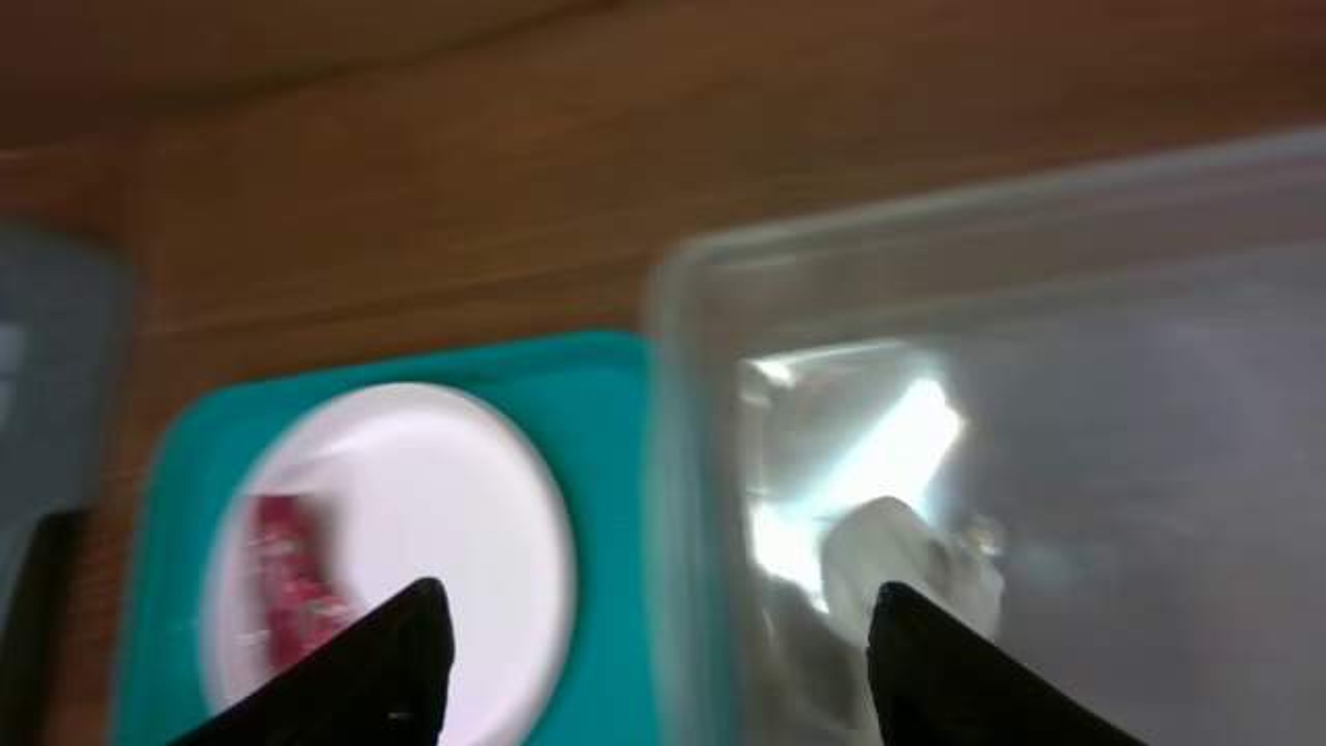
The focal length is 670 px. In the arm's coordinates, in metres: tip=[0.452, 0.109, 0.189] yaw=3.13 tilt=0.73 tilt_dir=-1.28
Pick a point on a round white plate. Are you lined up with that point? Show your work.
Round white plate: pixel (429, 477)
Spot straight below the gripper: (779, 573)
Error right in the picture ≈ -0.163 m
Error up in the picture ≈ 0.042 m
Picture right, in the arm's axes = (cos(yaw), sin(yaw)) = (cos(3.13), sin(3.13)) = (-1.000, 0.012)
Picture up, in the arm's axes = (-sin(yaw), cos(yaw)) = (-0.012, -1.000)
Move = error right × picture right + error up × picture up = -0.163 × (-1.000, 0.012) + 0.042 × (-0.012, -1.000) = (0.162, -0.044) m
New position = tip + move = (0.452, 0.109) + (0.162, -0.044) = (0.614, 0.065) m
Distance to move = √(0.162² + (-0.044)²) = 0.168 m
Lined up (within 0.02 m)? 0.168 ≥ 0.02, so no
